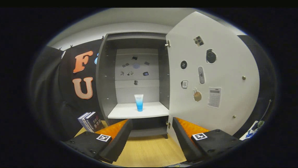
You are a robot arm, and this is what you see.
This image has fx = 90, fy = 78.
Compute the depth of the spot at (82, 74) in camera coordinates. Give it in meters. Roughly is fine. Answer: 0.75 meters
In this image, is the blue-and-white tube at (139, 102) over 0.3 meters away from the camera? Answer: Yes
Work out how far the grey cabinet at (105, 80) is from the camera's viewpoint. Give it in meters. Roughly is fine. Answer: 0.46 meters
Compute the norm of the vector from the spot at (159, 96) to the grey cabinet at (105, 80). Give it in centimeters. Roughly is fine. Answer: 47 centimeters
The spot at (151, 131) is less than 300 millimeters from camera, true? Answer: No
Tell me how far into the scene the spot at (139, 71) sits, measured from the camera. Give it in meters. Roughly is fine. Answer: 0.71 meters
